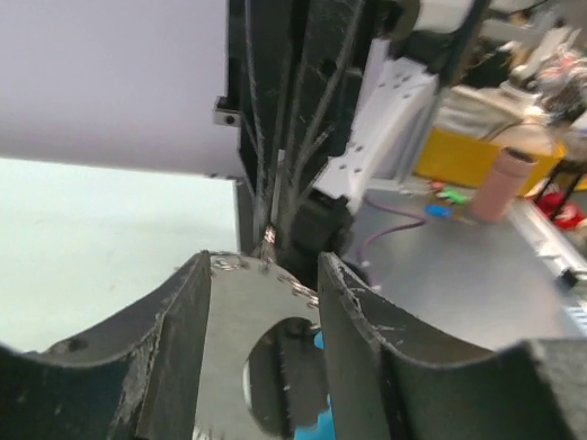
(1) how long is the pink cylinder
Solution: around 14.3 cm
(2) Would a ruler show the pink cylinder as wider than 10 cm? (Y/N)
Solution: N
(3) Depth estimate for the pink cylinder, please.
Solution: around 78.3 cm
